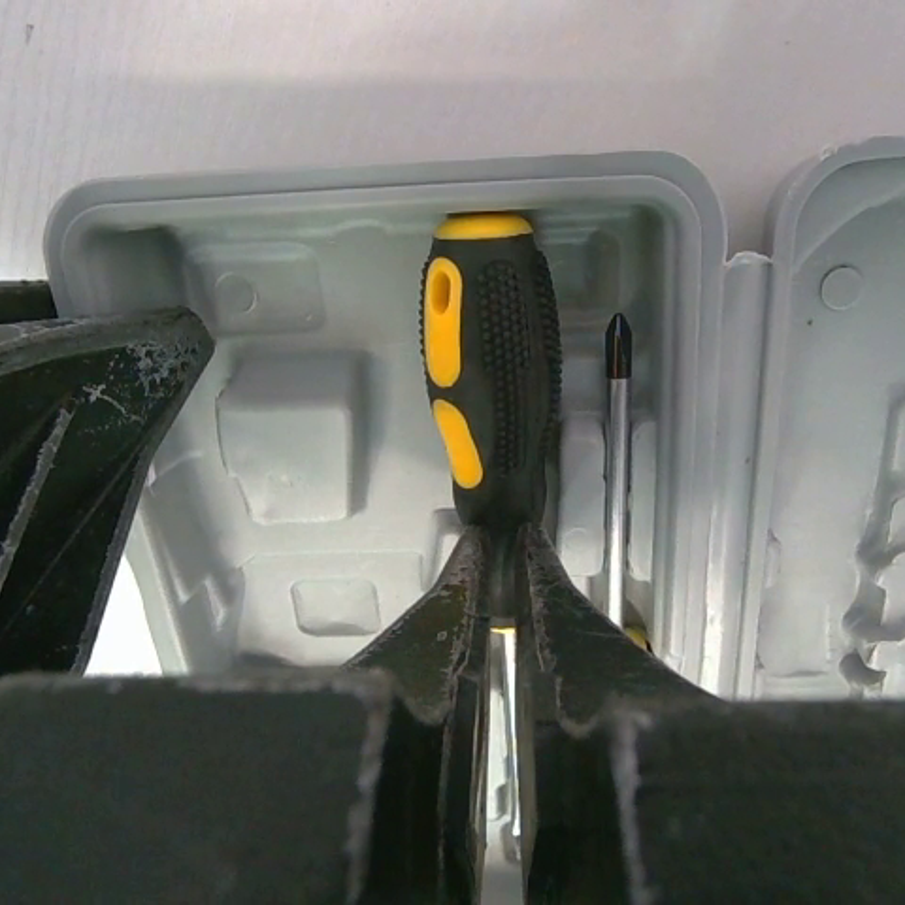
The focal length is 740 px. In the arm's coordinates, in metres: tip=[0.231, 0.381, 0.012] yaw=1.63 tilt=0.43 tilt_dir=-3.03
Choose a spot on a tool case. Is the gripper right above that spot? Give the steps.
Tool case: at (872, 413)
Spot straight below the gripper: (502, 535)
Gap right in the image ≈ 0.068 m
Gap up in the image ≈ 0.028 m
Image right, in the arm's axes = (cos(yaw), sin(yaw)) = (cos(1.63), sin(1.63)) = (-0.059, 0.998)
Image up, in the arm's axes = (-sin(yaw), cos(yaw)) = (-0.998, -0.059)
Move = gap right * image right + gap up * image up = 0.068 * (-0.059, 0.998) + 0.028 * (-0.998, -0.059) = (-0.032, 0.066) m
Goal = tip + move = (0.231, 0.381) + (-0.032, 0.066) = (0.199, 0.447) m
Length of the move = sqrt((-0.032)^2 + 0.066^2) = 0.073 m
Lined up (within 0.02 m)? 0.073 >= 0.02, so no
